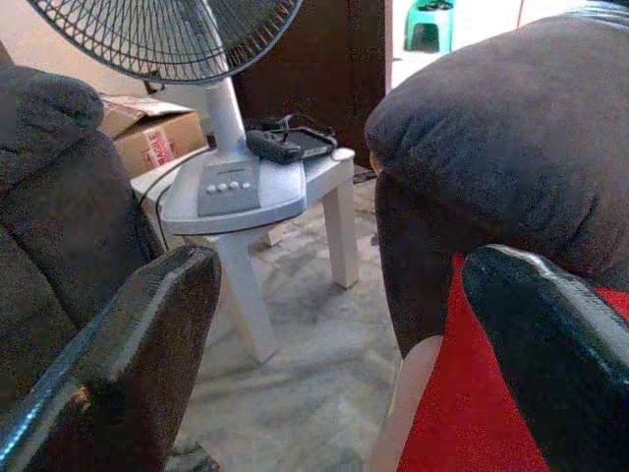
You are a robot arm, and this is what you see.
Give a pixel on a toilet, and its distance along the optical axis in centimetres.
I don't see the toilet anywhere in the frame.

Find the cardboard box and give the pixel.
(147, 144)

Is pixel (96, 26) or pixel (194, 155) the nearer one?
Pixel (96, 26)

